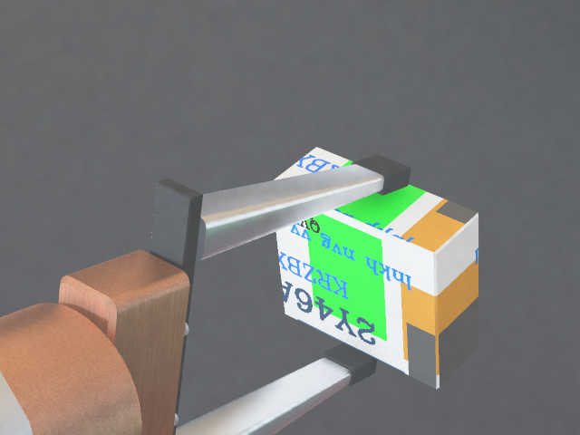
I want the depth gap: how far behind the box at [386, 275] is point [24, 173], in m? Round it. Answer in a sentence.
With the box at [386, 275] set to zero depth, point [24, 173] sits at 1.2 metres.
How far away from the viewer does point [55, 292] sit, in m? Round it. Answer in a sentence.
The depth of point [55, 292] is 1.7 metres.
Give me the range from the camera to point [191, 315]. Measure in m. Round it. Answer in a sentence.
The distance between the camera and point [191, 315] comes out to 1.7 metres.
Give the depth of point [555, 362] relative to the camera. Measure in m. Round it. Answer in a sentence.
Relative to the camera, point [555, 362] sits at a depth of 1.7 metres.
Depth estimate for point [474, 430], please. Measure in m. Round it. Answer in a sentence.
Along the camera's viewing axis, point [474, 430] is 1.7 metres out.
